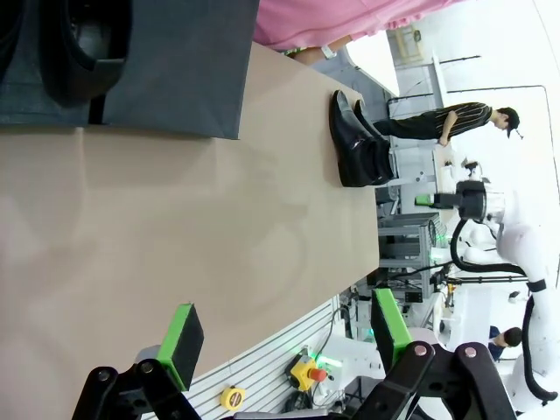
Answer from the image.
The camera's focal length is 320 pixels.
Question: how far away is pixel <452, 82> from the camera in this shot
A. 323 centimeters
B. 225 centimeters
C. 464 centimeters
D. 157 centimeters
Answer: A. 323 centimeters

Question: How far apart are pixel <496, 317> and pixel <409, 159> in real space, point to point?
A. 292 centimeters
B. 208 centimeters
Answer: B. 208 centimeters

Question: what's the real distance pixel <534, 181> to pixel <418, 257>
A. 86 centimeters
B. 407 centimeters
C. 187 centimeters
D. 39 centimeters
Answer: C. 187 centimeters

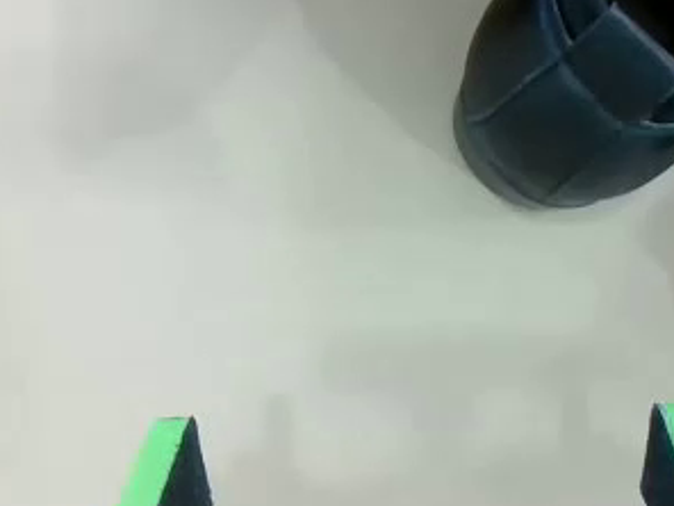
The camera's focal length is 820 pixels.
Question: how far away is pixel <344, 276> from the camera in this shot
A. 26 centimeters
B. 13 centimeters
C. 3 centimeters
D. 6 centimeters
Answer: A. 26 centimeters

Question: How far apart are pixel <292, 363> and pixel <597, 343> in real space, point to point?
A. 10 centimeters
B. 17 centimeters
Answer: A. 10 centimeters

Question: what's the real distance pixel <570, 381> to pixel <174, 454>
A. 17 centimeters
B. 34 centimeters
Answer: A. 17 centimeters

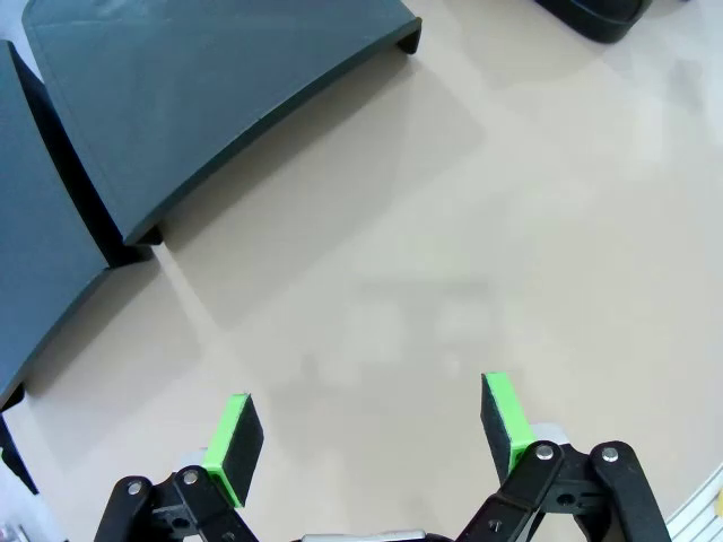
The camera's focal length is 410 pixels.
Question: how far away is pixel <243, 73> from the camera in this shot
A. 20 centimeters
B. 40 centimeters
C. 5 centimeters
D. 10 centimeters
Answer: A. 20 centimeters

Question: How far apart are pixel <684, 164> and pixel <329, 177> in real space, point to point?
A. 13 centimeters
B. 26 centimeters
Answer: B. 26 centimeters

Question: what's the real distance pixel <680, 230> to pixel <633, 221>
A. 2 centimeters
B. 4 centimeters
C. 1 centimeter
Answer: B. 4 centimeters

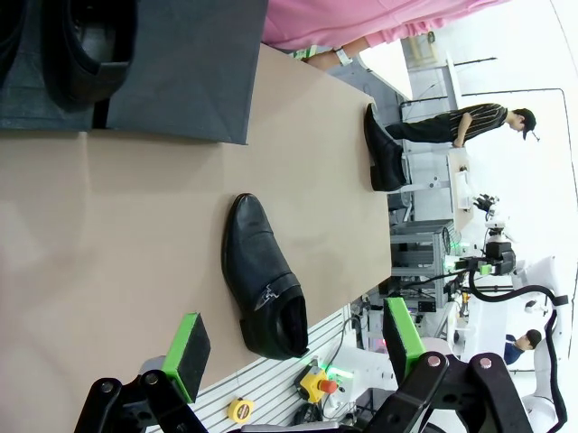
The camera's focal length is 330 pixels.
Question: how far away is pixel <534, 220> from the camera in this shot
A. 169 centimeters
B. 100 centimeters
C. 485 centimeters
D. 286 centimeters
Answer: D. 286 centimeters

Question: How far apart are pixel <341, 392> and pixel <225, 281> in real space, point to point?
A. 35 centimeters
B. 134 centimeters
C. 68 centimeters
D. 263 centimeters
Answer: C. 68 centimeters

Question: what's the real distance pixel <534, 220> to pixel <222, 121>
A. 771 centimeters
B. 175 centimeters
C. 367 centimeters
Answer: C. 367 centimeters

